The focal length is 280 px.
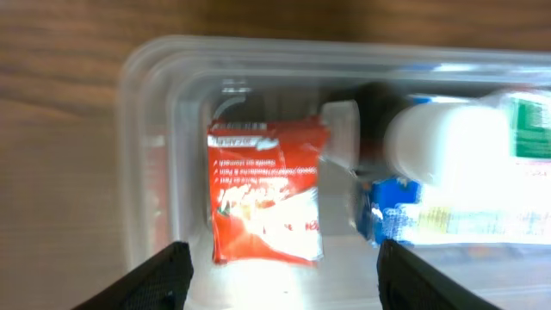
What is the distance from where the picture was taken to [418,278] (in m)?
0.068

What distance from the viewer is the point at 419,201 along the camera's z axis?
0.182 m

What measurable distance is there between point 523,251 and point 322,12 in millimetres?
262

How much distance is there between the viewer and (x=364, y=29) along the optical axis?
0.189 metres

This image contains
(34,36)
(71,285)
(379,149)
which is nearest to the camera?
(379,149)

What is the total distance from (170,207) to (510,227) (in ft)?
0.792

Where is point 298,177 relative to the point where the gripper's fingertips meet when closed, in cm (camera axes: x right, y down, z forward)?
(1.2, -2.2, 5.8)

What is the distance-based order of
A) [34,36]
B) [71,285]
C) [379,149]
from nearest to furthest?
[379,149], [34,36], [71,285]

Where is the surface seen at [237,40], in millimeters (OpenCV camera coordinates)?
(-26, -75, 181)

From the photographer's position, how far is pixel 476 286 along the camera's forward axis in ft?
0.790

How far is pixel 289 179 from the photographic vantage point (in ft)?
0.503

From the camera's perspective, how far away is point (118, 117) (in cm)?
18.1

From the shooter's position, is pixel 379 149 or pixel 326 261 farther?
pixel 326 261

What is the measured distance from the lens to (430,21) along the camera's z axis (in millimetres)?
194

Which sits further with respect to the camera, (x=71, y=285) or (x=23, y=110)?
(x=71, y=285)

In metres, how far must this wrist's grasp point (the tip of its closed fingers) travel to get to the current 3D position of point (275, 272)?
0.131

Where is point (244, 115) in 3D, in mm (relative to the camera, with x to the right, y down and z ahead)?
(-23, -27, 190)

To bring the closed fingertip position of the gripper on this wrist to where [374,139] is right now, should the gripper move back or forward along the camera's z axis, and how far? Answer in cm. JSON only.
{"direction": "forward", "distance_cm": 2.5}

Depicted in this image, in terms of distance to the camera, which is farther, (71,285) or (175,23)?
(71,285)

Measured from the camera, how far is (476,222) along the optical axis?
192 millimetres

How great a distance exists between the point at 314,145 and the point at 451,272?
7.21 inches

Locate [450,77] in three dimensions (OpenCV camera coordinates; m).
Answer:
(0.126, -0.057, 0.201)

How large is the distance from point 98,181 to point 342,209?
0.566ft

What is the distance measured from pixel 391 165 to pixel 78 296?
0.751ft

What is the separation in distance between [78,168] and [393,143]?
0.631 feet

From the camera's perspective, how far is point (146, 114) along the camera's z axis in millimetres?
182

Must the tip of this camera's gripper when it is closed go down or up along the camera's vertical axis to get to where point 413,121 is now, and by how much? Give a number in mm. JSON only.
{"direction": "up", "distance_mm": 46}
